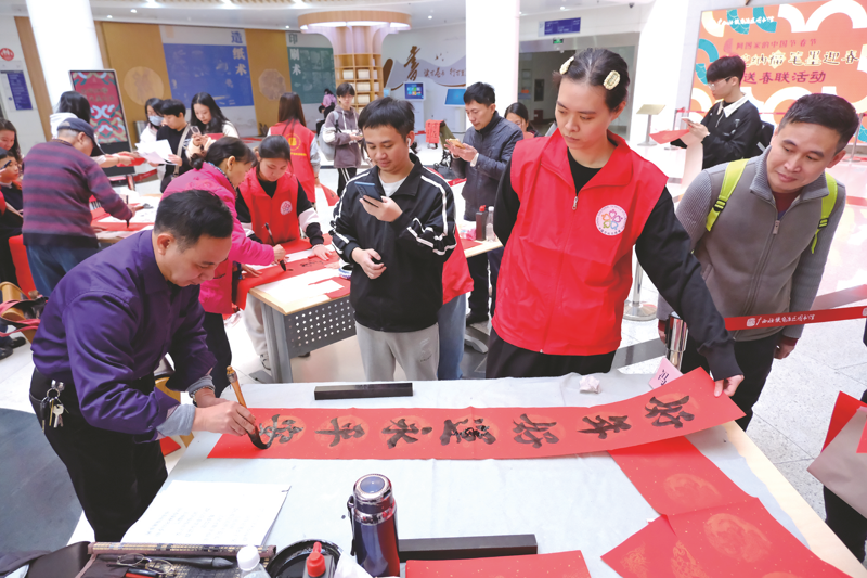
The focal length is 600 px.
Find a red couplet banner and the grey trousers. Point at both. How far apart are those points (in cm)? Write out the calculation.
Red couplet banner: pixel (486, 429), depth ≈ 168.4 cm
Grey trousers: pixel (401, 351), depth ≈ 246.7 cm
Offset in the image plane ≈ 30.9 cm
Depth offset = 246.7 − 168.4 = 78.3 cm
Total distance = √(offset in the image plane² + depth offset²) = √(30.9² + 78.3²) = 84.2 cm
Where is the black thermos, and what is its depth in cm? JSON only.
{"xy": [374, 526], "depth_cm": 117.4}
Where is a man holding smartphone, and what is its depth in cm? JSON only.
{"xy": [395, 246], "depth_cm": 225.0}
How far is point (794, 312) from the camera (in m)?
2.05
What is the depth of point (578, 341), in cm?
188.7
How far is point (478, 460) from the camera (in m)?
1.58
